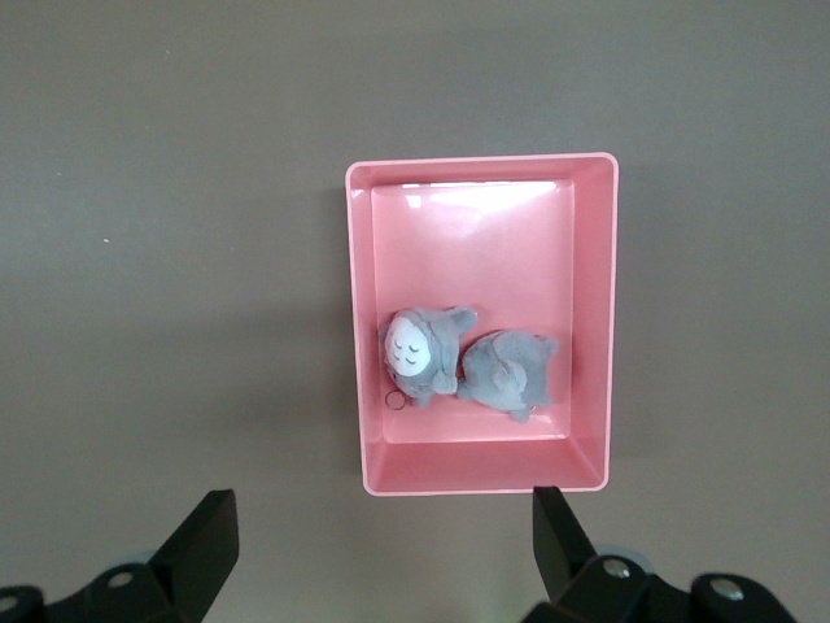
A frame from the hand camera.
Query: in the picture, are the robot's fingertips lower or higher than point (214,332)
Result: Lower.
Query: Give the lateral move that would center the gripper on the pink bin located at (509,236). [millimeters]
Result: 114 mm right.
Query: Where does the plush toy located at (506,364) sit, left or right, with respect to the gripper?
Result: Right.
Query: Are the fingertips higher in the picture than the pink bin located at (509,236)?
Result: No.
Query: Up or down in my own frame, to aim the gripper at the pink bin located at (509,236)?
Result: Up.
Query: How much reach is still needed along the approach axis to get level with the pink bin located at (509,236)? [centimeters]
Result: 39.8 cm.
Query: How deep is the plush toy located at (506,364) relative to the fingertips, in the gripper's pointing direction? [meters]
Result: 0.329 m.
